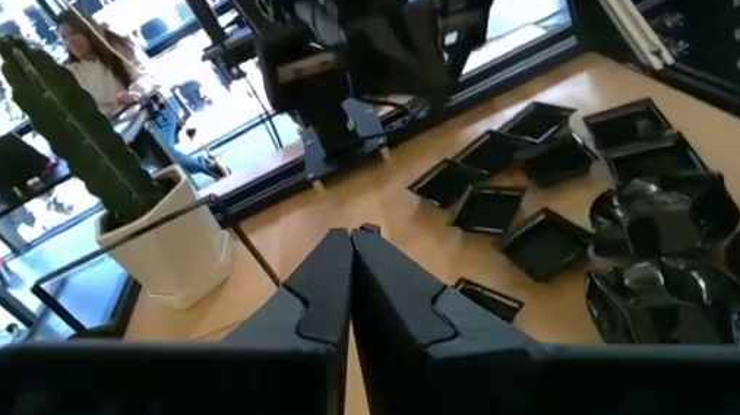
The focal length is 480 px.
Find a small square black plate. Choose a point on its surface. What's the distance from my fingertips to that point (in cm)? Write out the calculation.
Where the fingertips would meet: at (351, 249), depth ≈ 11.0 cm
Small square black plate: at (547, 241), depth ≈ 39.9 cm
Ahead = object depth - fingertip depth = 39.9 - 11.0 = 28.9 cm
Right of the fingertips ≈ 19.4 cm
Down from the fingertips ≈ 4.5 cm
Distance = √(ahead² + right² + down²) = √(28.9² + 19.4² + 4.5²) = 35.1 cm
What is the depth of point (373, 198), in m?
0.593
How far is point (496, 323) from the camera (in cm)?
6.3
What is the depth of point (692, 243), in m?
0.319
